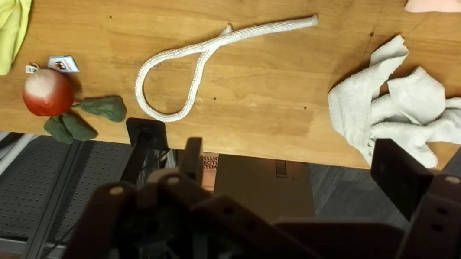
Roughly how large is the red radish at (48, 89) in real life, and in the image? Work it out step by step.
Real size ≈ 7.8 cm
Edge pixels: (48, 69), (48, 115)
Size in the image = 115 − 69 = 46 px
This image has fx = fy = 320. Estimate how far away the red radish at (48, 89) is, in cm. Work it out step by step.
Distance = focal length × real size / size in the image = 320 × 7.8 / 46 = 54.3 cm
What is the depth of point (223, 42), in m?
0.48
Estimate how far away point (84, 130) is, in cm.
63.9
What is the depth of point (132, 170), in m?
0.56
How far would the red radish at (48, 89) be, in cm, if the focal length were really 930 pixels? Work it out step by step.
Distance = focal length × real size / size in the image = 930 × 7.8 / 46 = 157.7 cm
